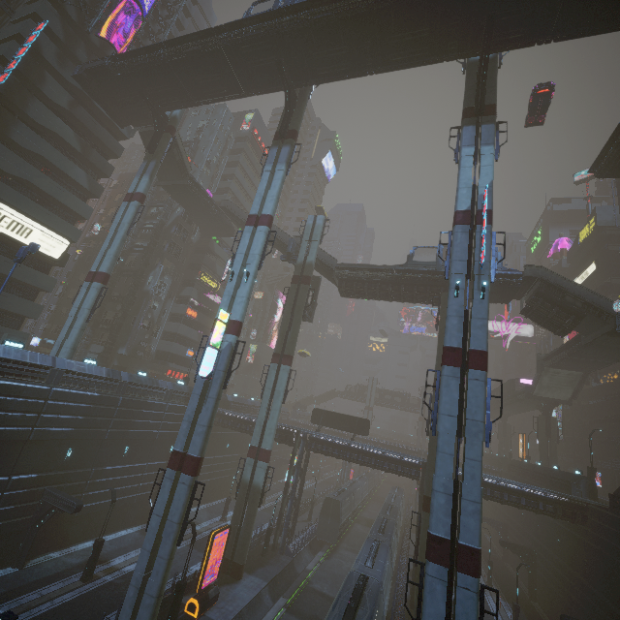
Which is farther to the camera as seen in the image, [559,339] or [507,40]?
[559,339]

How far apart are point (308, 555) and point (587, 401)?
51.1 meters

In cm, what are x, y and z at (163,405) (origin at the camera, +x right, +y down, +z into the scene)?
(-1551, 1008, 3275)

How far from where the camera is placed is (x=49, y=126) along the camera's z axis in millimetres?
30891

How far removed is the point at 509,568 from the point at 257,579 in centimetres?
3824

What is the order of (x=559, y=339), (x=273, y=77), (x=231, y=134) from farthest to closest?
1. (x=559, y=339)
2. (x=231, y=134)
3. (x=273, y=77)

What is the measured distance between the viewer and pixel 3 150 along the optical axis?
27.8 meters

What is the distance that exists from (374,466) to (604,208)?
57990 millimetres

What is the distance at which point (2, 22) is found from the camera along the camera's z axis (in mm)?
31078

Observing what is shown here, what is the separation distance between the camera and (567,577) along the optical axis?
94.5 feet

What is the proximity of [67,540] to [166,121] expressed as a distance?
133ft

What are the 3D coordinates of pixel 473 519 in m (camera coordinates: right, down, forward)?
(7.41, 9.52, 14.08)

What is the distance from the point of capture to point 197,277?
162 feet

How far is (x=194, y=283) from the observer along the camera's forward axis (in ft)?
163

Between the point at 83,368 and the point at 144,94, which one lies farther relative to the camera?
the point at 144,94

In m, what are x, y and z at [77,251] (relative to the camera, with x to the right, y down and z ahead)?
(-38.38, -9.70, 51.28)

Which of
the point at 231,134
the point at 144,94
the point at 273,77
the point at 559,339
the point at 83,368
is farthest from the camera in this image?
the point at 559,339

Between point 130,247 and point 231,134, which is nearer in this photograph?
point 130,247

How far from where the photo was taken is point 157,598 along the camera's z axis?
1708 cm

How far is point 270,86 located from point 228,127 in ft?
103

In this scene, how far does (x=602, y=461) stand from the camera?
152 feet

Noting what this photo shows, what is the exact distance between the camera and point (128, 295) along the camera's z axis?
137 ft

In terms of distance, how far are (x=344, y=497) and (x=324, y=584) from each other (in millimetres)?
13597
